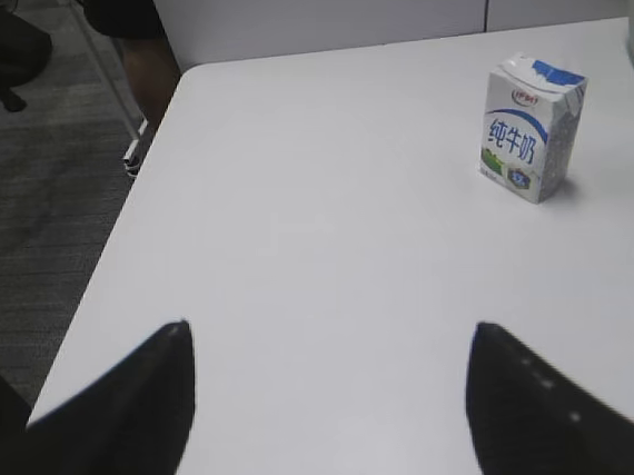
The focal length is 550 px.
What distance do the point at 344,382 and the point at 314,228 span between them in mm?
146

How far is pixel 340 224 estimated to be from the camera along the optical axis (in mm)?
476

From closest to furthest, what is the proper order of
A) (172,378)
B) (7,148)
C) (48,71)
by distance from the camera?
1. (172,378)
2. (7,148)
3. (48,71)

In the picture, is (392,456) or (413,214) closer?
(392,456)

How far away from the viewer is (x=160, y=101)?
1.200 metres

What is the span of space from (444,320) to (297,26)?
419 millimetres

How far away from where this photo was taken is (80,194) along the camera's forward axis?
1.523m

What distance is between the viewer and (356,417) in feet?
1.182

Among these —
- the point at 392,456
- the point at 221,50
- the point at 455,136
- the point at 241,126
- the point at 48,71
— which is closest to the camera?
the point at 392,456

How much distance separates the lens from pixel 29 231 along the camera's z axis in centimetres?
144.8

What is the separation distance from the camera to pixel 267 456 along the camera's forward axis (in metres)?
0.351

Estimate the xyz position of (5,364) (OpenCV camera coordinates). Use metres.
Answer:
(-0.665, 0.269, 1.188)

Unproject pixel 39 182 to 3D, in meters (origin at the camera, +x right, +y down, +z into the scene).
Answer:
(-0.796, -0.157, 1.576)

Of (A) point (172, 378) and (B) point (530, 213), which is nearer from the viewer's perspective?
(A) point (172, 378)

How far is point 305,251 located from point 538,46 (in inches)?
15.14

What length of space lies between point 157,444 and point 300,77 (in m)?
0.589

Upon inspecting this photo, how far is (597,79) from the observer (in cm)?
56.6

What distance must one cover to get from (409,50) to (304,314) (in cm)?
38.6

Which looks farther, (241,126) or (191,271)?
(241,126)

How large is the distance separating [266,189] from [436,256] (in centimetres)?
17.5

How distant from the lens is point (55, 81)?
195.1 centimetres

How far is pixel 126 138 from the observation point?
1.672m

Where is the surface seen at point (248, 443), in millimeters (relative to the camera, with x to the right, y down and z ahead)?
(-44, 132, 358)
